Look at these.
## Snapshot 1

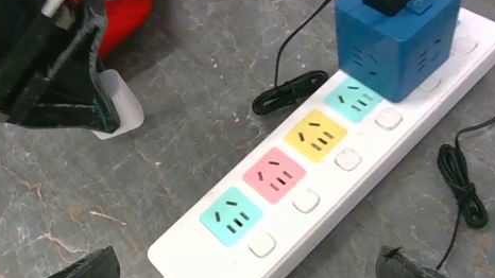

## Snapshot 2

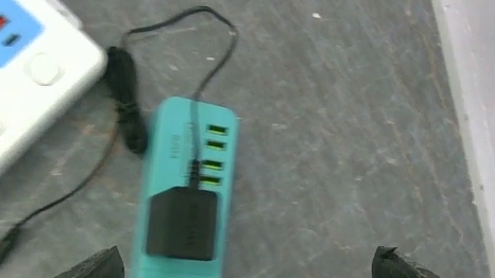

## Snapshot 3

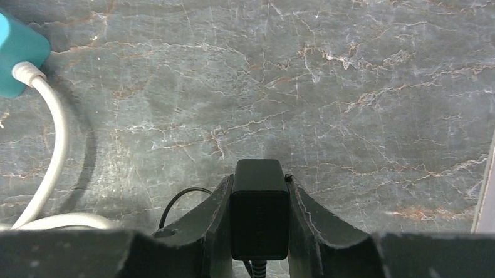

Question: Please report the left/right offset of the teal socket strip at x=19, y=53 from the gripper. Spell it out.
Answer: left: one hundred forty-nine millimetres

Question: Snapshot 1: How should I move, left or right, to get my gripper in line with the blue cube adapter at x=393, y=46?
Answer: right

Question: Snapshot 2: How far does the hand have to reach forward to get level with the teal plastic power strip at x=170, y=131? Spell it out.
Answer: one hundred twenty-two millimetres

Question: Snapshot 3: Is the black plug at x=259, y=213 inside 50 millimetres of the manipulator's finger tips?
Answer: yes

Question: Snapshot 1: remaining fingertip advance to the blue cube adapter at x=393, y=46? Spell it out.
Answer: one hundred seventy-one millimetres

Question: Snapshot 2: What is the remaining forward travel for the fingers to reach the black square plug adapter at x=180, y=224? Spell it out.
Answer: forty-nine millimetres

